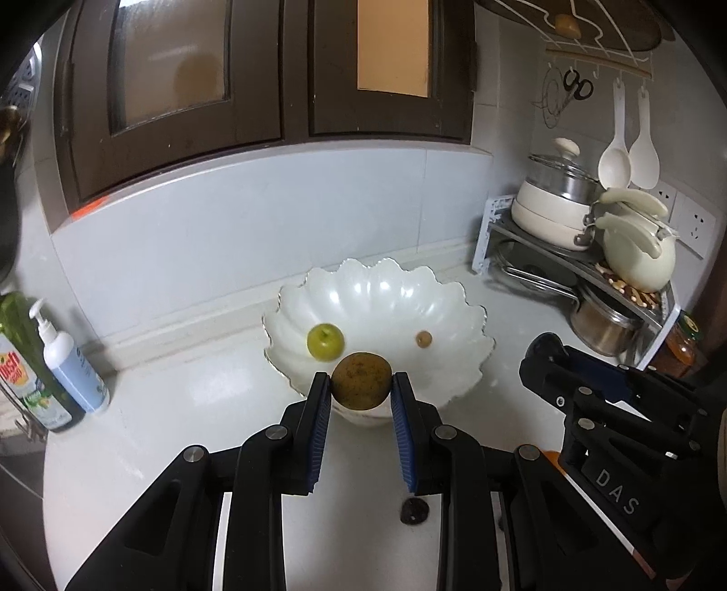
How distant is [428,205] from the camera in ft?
1.554

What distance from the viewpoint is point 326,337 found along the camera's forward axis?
13.33 inches

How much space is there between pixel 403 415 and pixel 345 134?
445 millimetres

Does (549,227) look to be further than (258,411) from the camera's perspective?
Yes

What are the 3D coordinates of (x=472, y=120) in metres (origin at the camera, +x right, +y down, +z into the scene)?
(0.244, -0.409, 0.472)

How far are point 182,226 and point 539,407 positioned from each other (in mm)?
528

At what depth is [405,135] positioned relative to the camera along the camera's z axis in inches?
17.31

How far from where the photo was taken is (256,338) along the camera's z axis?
40.7cm

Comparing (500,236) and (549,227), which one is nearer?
(549,227)

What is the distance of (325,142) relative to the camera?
1.246ft

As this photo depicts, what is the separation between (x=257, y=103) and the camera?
0.995ft

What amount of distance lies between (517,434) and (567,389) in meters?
0.231

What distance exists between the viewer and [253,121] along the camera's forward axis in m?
0.317

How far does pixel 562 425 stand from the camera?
274mm

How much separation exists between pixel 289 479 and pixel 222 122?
1.402 ft

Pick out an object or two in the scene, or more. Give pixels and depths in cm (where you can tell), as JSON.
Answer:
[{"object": "round brown fruit", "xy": [361, 382], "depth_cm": 11.1}, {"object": "corner rack", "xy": [585, 268], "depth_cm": 34.7}, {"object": "green fruit", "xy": [326, 341], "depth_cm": 33.7}, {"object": "white scalloped bowl", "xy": [458, 313], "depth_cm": 38.2}, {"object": "jar", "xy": [681, 348]}, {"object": "dark fruit", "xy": [414, 510], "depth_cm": 20.1}]

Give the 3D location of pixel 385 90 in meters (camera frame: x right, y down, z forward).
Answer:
(0.044, -0.383, 0.380)

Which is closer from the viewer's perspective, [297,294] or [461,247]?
[297,294]
